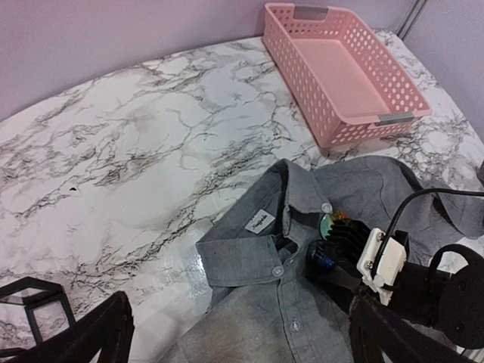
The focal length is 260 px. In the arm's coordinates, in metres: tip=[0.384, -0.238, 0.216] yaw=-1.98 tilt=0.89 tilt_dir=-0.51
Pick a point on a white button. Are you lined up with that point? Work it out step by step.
White button: at (277, 271)
Where the gripper would land if it went straight down: (221, 301)
Gap right in the picture ≈ 0.054 m
Gap up in the picture ≈ 0.028 m
Picture right, in the arm's axes = (cos(yaw), sin(yaw)) = (cos(-1.98), sin(-1.98)) = (-0.398, -0.917)
Picture up, in the arm's axes = (-sin(yaw), cos(yaw)) = (0.917, -0.398)
Move = gap right * picture right + gap up * picture up = 0.054 * (-0.398, -0.917) + 0.028 * (0.917, -0.398) = (0.004, -0.061) m
Target = tip + move = (0.384, -0.238) + (0.004, -0.061) = (0.388, -0.299) m
Length of the move = sqrt(0.004^2 + (-0.061)^2) = 0.061 m
Lined up (within 0.02 m)? 0.061 >= 0.02, so no
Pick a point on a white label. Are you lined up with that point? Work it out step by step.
White label: at (262, 218)
Where the gripper would land if it went straight down: (221, 301)
Gap right in the picture ≈ 0.050 m
Gap up in the picture ≈ 0.098 m
Picture right, in the arm's axes = (cos(yaw), sin(yaw)) = (cos(-1.98), sin(-1.98)) = (-0.398, -0.917)
Picture up, in the arm's axes = (-sin(yaw), cos(yaw)) = (0.917, -0.398)
Move = gap right * picture right + gap up * picture up = 0.050 * (-0.398, -0.917) + 0.098 * (0.917, -0.398) = (0.070, -0.085) m
Target = tip + move = (0.384, -0.238) + (0.070, -0.085) = (0.454, -0.323) m
Length of the move = sqrt(0.070^2 + (-0.085)^2) = 0.110 m
Lined up (within 0.02 m)? 0.110 >= 0.02, so no
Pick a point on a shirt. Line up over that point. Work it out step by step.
Shirt: at (269, 315)
Where the gripper would land if it went straight down: (221, 301)
Gap right in the picture ≈ 0.051 m
Gap up in the picture ≈ -0.017 m
Picture right, in the arm's axes = (cos(yaw), sin(yaw)) = (cos(-1.98), sin(-1.98)) = (-0.398, -0.917)
Picture up, in the arm's axes = (-sin(yaw), cos(yaw)) = (0.917, -0.398)
Move = gap right * picture right + gap up * picture up = 0.051 * (-0.398, -0.917) + (-0.017) * (0.917, -0.398) = (-0.036, -0.040) m
Target = tip + move = (0.384, -0.238) + (-0.036, -0.040) = (0.348, -0.278) m
Length of the move = sqrt((-0.036)^2 + (-0.040)^2) = 0.054 m
Lined up already (within 0.02 m)? 0.054 >= 0.02, so no
